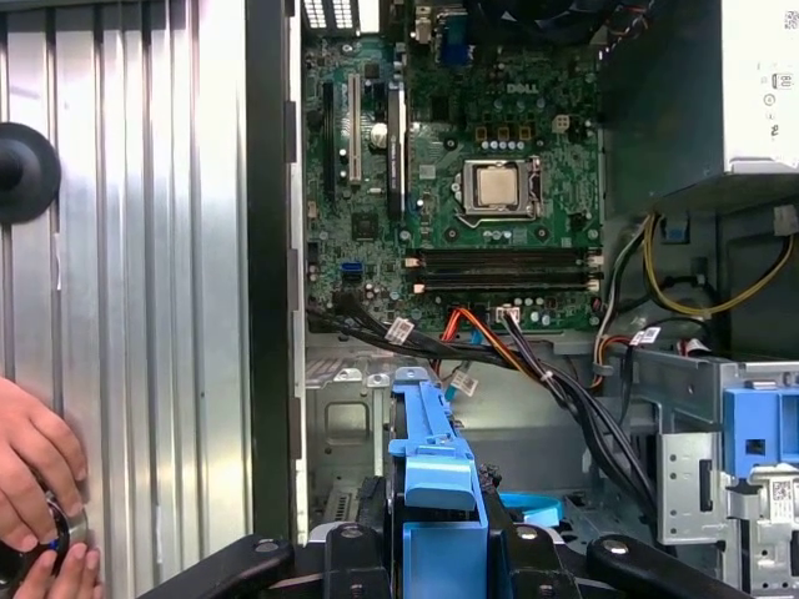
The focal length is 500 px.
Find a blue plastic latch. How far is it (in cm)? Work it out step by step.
Position in the image: (762, 417)
Edge pixels: (761, 389), (761, 464)
Size in pixels = 464 - 389 = 75 px
Physical size ≈ 4.0 cm
Distance from the camera = focal length · physical size / size in pixels = 500 · 4.0 / 75 = 26.7 cm
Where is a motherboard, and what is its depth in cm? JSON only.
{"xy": [453, 186], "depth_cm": 40.5}
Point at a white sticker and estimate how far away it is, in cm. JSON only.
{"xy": [401, 330], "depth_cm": 33.4}
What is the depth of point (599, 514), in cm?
39.7
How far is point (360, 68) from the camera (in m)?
0.41
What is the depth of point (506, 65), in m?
0.41
